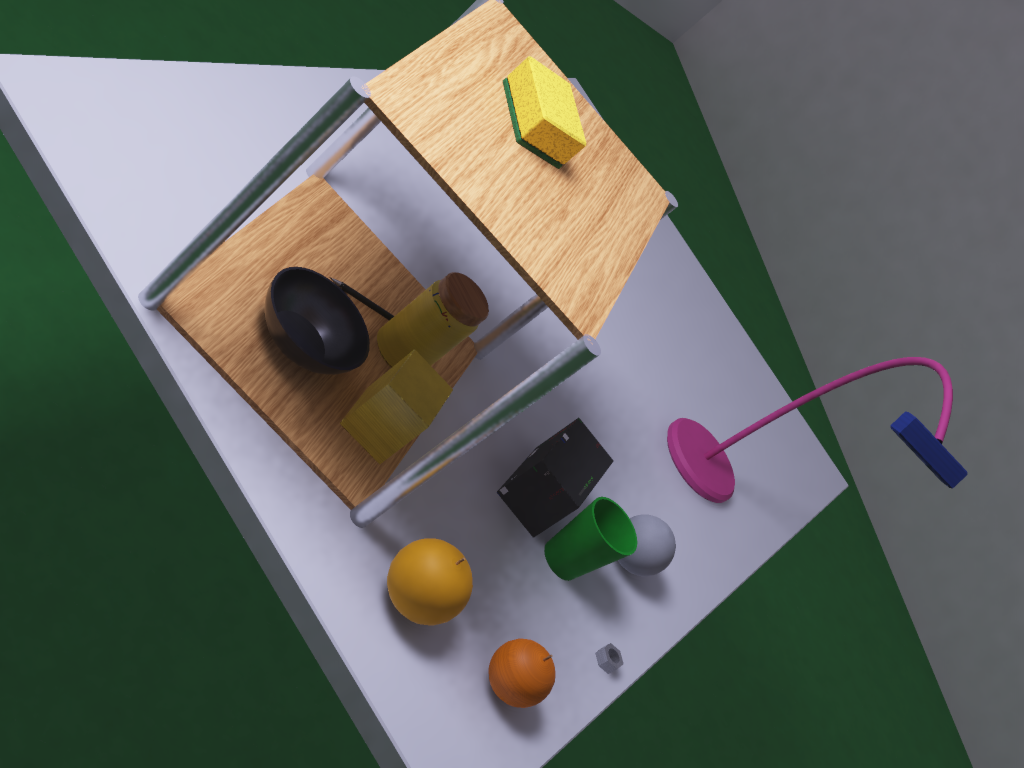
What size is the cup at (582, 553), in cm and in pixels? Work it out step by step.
True size ≈ 9.7 cm
Endpoints: (558, 575), (626, 515)
Size in the image = √((626 − 558)² + (575 − 515)²) = 91 px
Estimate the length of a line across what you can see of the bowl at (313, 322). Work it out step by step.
True size ≈ 11.6 cm
Endpoints: (272, 281), (357, 366)
Size in the image = √((357 − 272)² + (366 − 281)²) = 120 px
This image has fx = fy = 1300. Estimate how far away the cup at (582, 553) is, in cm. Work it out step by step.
Distance from the camera = focal length × true size / size in the image = 1300 × 9.7 / 91 = 138.6 cm
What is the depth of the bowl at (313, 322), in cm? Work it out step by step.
Distance from the camera = focal length × true size / size in the image = 1300 × 11.6 / 120 = 125.7 cm
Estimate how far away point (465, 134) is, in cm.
109.3
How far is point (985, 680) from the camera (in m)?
3.932
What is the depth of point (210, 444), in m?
1.127
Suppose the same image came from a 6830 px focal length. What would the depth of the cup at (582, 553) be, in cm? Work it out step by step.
Distance from the camera = focal length × true size / size in the image = 6830 × 9.7 / 91 = 728.0 cm
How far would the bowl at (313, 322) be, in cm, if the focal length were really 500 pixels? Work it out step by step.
Distance from the camera = focal length × true size / size in the image = 500 × 11.6 / 120 = 48.3 cm
